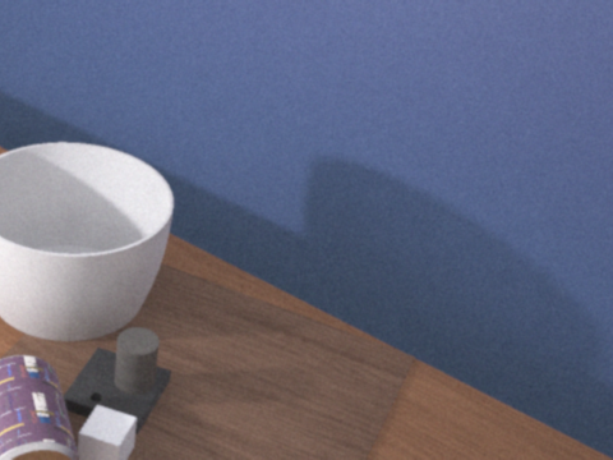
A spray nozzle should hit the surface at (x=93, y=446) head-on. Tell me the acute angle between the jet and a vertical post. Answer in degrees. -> 90
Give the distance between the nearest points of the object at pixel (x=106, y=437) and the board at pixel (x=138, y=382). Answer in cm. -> 1.5
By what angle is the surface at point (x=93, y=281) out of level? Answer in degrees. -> 85
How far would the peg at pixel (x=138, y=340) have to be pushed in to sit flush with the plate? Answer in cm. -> 4.8
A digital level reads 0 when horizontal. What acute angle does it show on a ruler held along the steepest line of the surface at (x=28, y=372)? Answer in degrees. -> 13
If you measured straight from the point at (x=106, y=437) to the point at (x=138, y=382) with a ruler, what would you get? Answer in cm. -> 8.1
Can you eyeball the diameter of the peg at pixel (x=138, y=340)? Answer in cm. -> 3.7
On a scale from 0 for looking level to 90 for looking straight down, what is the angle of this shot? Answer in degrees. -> 34
